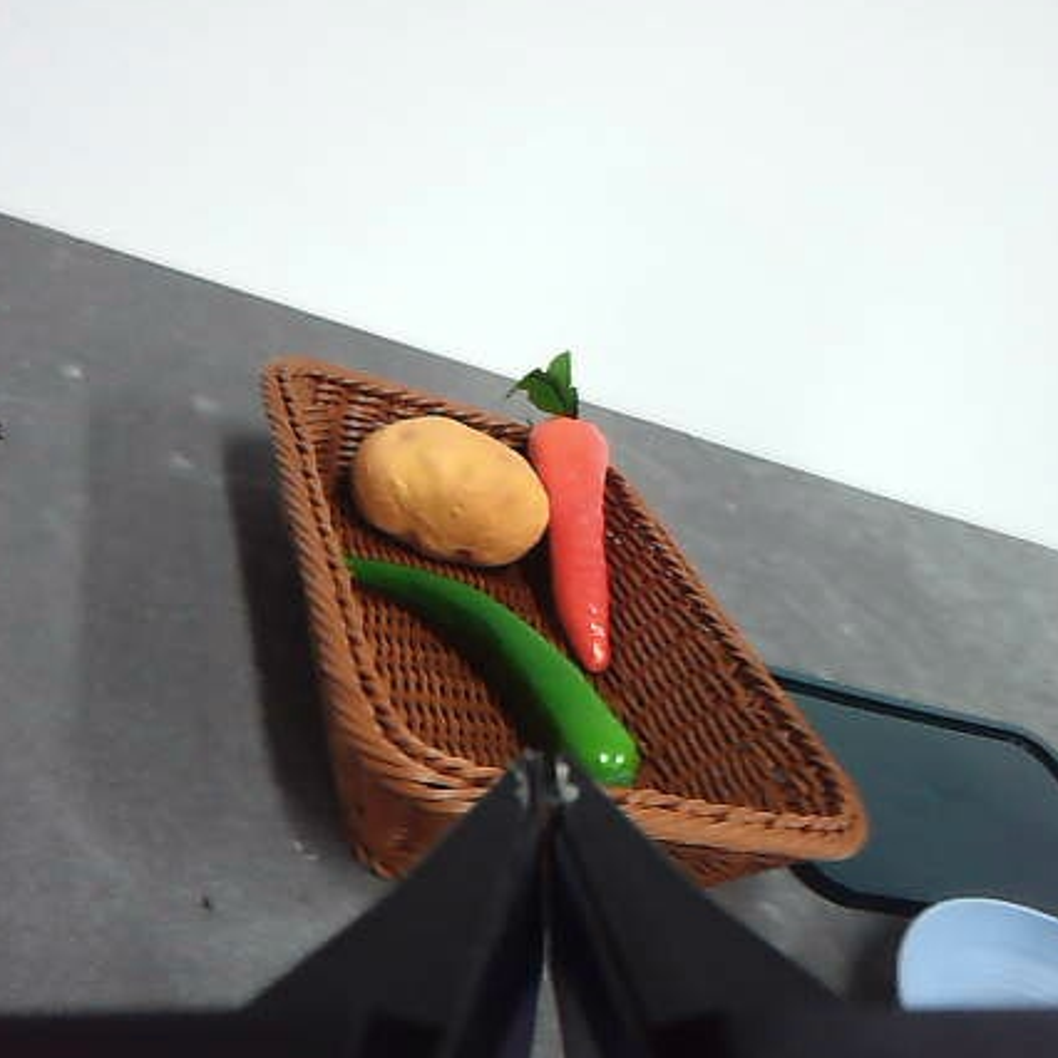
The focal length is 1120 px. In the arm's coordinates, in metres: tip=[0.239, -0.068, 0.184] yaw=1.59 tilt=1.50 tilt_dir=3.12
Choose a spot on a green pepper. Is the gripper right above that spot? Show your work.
Green pepper: at (562, 711)
Spot straight below the gripper: below the picture
Gap right in the picture: about 0.066 m
Gap up in the picture: about 0.238 m
Picture right, in the arm's axes = (cos(yaw), sin(yaw)) = (cos(1.59), sin(1.59)) = (-0.019, 1.000)
Picture up, in the arm's axes = (-sin(yaw), cos(yaw)) = (-1.000, -0.019)
Move = gap right * picture right + gap up * picture up = 0.066 * (-0.019, 1.000) + 0.238 * (-1.000, -0.019) = (-0.239, 0.061) m
Target = tip + move = (0.239, -0.068) + (-0.239, 0.061) = (0.000, -0.007) m
Distance to move = sqrt((-0.239)^2 + 0.061^2) = 0.247 m
Lined up (within 0.02 m)? 0.247 >= 0.02, so no
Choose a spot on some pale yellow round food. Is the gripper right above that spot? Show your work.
Pale yellow round food: at (440, 488)
Spot straight below the gripper: below the picture
Gap right in the picture: about 0.001 m
Gap up in the picture: about 0.349 m
Picture right, in the arm's axes = (cos(yaw), sin(yaw)) = (cos(1.59), sin(1.59)) = (-0.019, 1.000)
Picture up, in the arm's axes = (-sin(yaw), cos(yaw)) = (-1.000, -0.019)
Move = gap right * picture right + gap up * picture up = 0.001 * (-0.019, 1.000) + 0.349 * (-1.000, -0.019) = (-0.349, -0.006) m
Target = tip + move = (0.239, -0.068) + (-0.349, -0.006) = (-0.110, -0.074) m
Distance to move = sqrt((-0.349)^2 + (-0.006)^2) = 0.349 m
Lined up (within 0.02 m)? 0.349 >= 0.02, so no
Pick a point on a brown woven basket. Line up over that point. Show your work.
Brown woven basket: at (413, 768)
Spot straight below the gripper: below the picture
Gap right in the picture: about 0.010 m
Gap up in the picture: about 0.142 m
Picture right, in the arm's axes = (cos(yaw), sin(yaw)) = (cos(1.59), sin(1.59)) = (-0.019, 1.000)
Picture up, in the arm's axes = (-sin(yaw), cos(yaw)) = (-1.000, -0.019)
Move = gap right * picture right + gap up * picture up = 0.010 * (-0.019, 1.000) + 0.142 * (-1.000, -0.019) = (-0.142, 0.007) m
Target = tip + move = (0.239, -0.068) + (-0.142, 0.007) = (0.097, -0.061) m
Distance to move = sqrt((-0.142)^2 + 0.007^2) = 0.142 m
Lined up before moving (within 0.02 m)? 0.142 >= 0.02, so no
